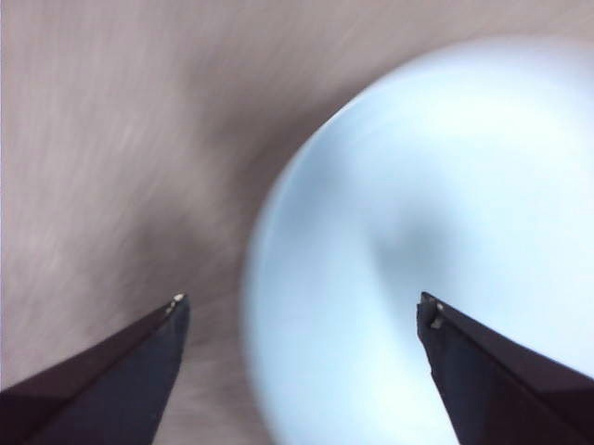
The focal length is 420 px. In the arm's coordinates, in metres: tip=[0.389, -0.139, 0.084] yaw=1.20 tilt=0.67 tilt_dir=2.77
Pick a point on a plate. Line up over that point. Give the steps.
Plate: pixel (436, 250)
Where the gripper would land: (305, 324)
Error right in the image ~ 0.064 m
Error up in the image ~ 0.034 m
Image right, in the arm's axes = (cos(yaw), sin(yaw)) = (cos(1.20), sin(1.20)) = (0.362, 0.932)
Image up, in the arm's axes = (-sin(yaw), cos(yaw)) = (-0.932, 0.362)
Move = error right * image right + error up * image up = 0.064 * (0.362, 0.932) + 0.034 * (-0.932, 0.362) = (-0.009, 0.072) m
New position = tip + move = (0.389, -0.139) + (-0.009, 0.072) = (0.380, -0.067) m
Length of the move = sqrt((-0.009)**2 + 0.072**2) = 0.073 m
Lined up already (within 0.02 m)? 0.073 >= 0.02, so no
